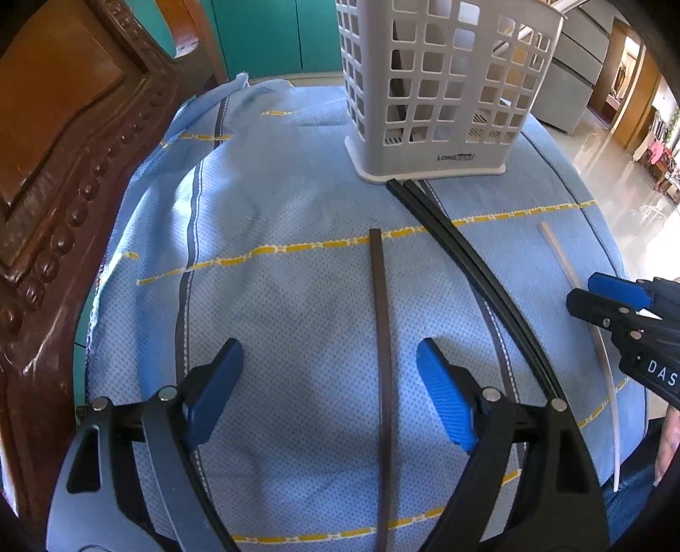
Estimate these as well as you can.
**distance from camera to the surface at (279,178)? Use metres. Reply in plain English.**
That's 0.170 m.

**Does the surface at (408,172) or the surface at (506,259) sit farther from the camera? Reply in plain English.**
The surface at (408,172) is further away.

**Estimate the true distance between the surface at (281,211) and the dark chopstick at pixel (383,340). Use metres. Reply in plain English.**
0.096 m

